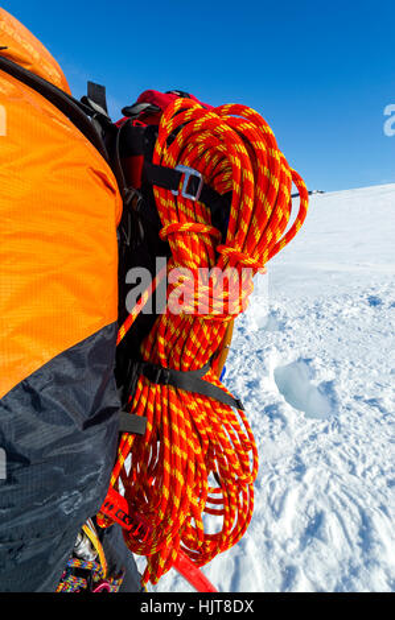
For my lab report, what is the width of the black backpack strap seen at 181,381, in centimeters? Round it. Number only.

2

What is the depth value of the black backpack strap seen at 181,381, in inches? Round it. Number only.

18

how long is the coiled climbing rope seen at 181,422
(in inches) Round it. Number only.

21

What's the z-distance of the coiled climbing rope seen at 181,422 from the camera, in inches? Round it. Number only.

18

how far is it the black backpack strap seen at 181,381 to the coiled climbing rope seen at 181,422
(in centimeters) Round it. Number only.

4

